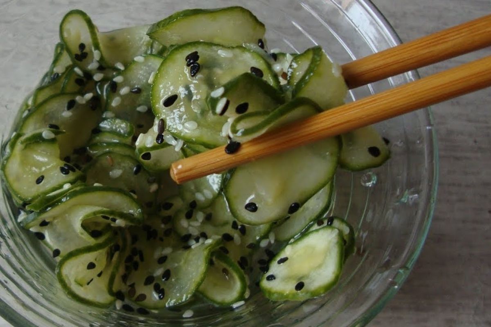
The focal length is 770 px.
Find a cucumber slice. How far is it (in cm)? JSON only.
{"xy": [198, 87], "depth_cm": 24.3}
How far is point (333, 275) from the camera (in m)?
0.24
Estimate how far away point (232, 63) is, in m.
0.25
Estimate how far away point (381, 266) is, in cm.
25.8
